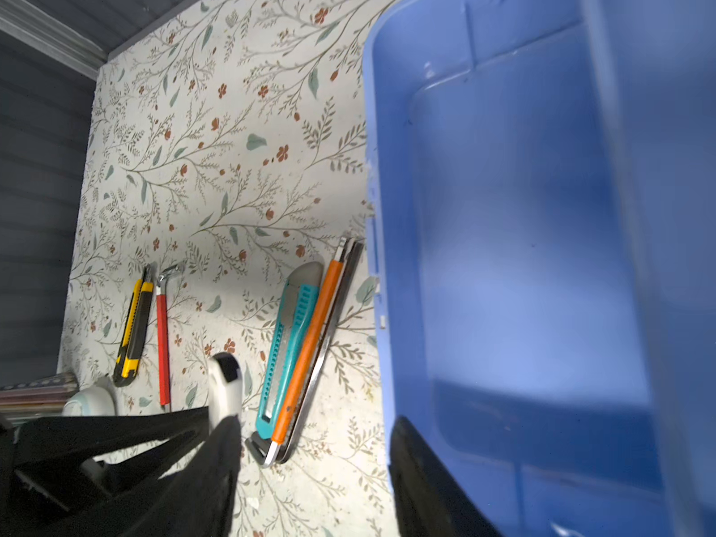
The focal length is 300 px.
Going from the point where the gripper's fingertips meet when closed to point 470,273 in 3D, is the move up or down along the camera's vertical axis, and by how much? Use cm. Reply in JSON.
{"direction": "up", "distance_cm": 4.6}

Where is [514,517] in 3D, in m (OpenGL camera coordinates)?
(0.070, -0.107, -0.152)

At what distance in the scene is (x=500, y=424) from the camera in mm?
204

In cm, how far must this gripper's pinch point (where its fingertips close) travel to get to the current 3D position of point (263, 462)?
21.1

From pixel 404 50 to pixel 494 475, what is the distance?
251mm

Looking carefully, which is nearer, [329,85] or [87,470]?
[87,470]

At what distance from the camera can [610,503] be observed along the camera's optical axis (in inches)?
6.95

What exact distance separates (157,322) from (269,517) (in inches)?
9.69

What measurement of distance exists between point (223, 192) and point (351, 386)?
248 mm

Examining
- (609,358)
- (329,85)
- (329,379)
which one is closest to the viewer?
(609,358)

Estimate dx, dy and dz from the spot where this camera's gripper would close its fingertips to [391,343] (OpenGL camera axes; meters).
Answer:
(0.031, 0.011, -0.071)

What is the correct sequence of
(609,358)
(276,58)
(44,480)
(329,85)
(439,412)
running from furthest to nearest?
1. (276,58)
2. (329,85)
3. (439,412)
4. (609,358)
5. (44,480)

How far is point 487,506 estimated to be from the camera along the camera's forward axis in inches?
6.21

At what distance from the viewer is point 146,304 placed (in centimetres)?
37.3

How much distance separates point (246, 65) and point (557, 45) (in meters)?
0.302

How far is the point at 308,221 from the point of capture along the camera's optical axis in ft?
0.923

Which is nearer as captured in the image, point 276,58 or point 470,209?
point 470,209

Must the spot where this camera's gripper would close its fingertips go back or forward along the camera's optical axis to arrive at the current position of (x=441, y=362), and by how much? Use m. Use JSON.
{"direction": "forward", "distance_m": 0.126}

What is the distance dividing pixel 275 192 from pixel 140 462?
23.2 cm

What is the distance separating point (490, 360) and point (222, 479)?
0.179m

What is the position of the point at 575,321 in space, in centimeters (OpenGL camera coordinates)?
(12.3, -2.9, -19.4)

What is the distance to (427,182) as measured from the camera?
234 mm

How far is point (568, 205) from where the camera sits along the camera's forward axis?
0.199 meters

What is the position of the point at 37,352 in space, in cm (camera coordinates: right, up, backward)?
(-60.6, -15.1, -49.0)

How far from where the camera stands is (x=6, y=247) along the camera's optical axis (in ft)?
1.468

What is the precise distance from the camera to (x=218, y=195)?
339 mm
